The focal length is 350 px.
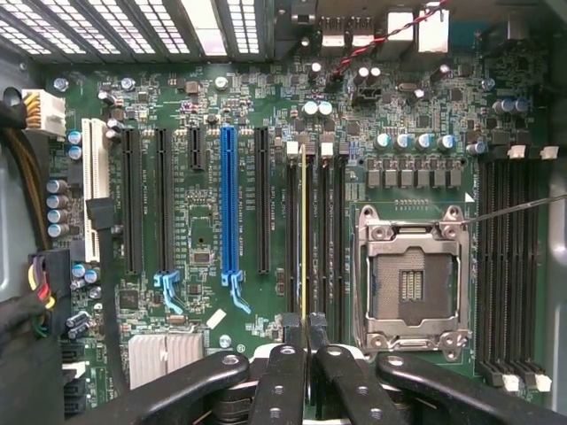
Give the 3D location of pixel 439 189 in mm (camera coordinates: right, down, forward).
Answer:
(103, -18, 227)

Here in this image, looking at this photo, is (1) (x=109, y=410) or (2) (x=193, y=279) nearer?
(1) (x=109, y=410)

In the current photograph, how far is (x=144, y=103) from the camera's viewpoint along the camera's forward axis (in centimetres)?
22.1

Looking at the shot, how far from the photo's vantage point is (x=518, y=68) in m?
0.226

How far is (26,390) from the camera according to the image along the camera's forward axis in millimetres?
174

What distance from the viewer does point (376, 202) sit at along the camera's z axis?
226mm

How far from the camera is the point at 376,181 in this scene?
221mm

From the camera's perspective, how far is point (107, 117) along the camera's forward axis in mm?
220

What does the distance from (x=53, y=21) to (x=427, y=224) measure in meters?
0.236

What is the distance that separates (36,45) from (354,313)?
0.811 ft

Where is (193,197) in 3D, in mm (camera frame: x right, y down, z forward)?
(-57, -12, 224)

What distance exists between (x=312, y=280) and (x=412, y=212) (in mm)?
79

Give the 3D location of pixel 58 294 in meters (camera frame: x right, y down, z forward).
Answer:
(-0.134, 0.046, 0.207)

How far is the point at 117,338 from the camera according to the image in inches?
8.77

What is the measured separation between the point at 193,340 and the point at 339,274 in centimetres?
10.2

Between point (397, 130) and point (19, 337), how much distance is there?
24.8 cm

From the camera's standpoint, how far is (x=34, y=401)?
179mm

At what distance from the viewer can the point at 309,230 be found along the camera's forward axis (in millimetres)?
224

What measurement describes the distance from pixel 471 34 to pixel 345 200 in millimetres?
131

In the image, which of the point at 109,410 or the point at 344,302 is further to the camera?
the point at 344,302

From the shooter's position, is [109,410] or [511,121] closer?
[109,410]
